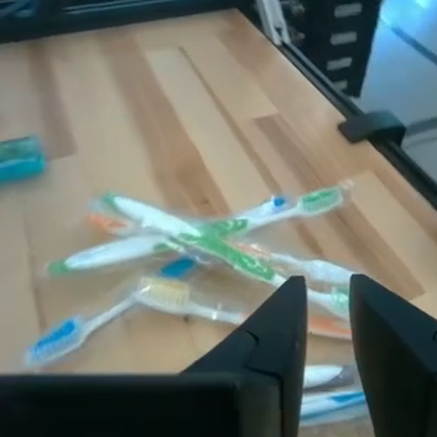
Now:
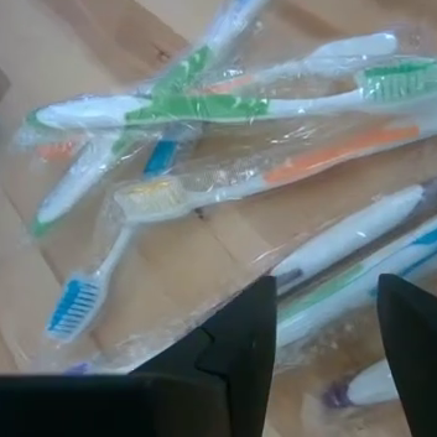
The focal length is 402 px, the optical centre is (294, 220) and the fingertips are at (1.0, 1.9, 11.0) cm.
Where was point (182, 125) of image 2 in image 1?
[210, 258]
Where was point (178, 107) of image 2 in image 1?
[216, 246]
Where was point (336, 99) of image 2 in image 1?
[316, 295]
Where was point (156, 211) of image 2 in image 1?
[160, 301]
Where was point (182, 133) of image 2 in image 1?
[205, 260]
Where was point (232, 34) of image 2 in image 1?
[265, 222]
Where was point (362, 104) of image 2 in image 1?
[329, 304]
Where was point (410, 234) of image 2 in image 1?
[329, 392]
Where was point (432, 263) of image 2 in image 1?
[336, 415]
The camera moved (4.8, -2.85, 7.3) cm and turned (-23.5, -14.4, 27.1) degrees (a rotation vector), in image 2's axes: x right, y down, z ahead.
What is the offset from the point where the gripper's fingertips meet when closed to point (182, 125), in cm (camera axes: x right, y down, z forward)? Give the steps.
Match in image 1: (210, 258)
Lens distortion: small
Corrected for the turn = (210, 258) rotated by (23.5, 14.4, -27.1) degrees = (296, 106)
Parallax in x = 296 - 182 = 114 px
Pixels from centre = 296 - 294 = 2 px
Depth = (focal length * move right - pixels from centre * move ahead) / parallax = (402 * 4.8 - 2 * 7.3) / 114 = (1929.6 - 14.6) / 114 = 1915 / 114 = 16.8 cm
Right of the camera = (x - centre x) * depth / focal length = (182 - 294) * 16.8 / 402 = -4.7 cm
Down from the camera = (y - centre y) * depth / focal length = (125 - 220) * 16.8 / 402 = -4.0 cm
From the fingertips = (right, down, depth) - fingertips = (-4.7, -4.0, 16.8) - (1.0, 1.9, 11.0) = (-5.7, -5.9, 5.8) cm
Is that point where the fingertips would close? no
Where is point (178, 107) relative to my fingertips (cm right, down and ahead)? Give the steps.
Match in image 1: (216, 246)
Lens distortion: small
Corrected for the turn = (216, 246) rotated by (23.5, 14.4, -27.1) degrees = (295, 92)
Parallax in x = 295 - 178 = 117 px
Pixels from centre = 295 - 294 = 1 px
Depth = (focal length * move right - pixels from centre * move ahead) / parallax = (402 * 4.8 - 1 * 7.3) / 117 = (1929.6 - 7.3) / 117 = 1922.3 / 117 = 16.4 cm
Right of the camera = (x - centre x) * depth / focal length = (178 - 294) * 16.4 / 402 = -4.7 cm
Down from the camera = (y - centre y) * depth / focal length = (107 - 220) * 16.4 / 402 = -4.6 cm
From the fingertips = (right, down, depth) - fingertips = (-4.7, -4.6, 16.4) - (1.0, 1.9, 11.0) = (-5.7, -6.5, 5.4) cm
Is that point where the fingertips would close? no
